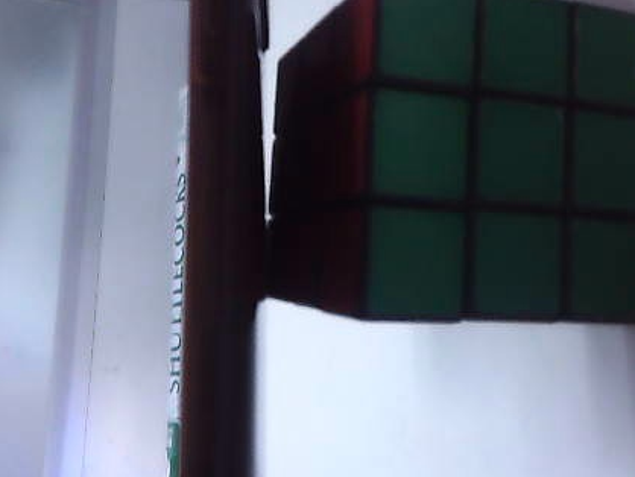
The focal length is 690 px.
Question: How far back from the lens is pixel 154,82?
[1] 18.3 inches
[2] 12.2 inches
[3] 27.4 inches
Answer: 3

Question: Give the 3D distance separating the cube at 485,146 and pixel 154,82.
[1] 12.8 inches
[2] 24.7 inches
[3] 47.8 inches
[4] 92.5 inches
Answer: 2

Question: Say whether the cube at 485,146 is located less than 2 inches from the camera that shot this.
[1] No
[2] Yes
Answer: 1

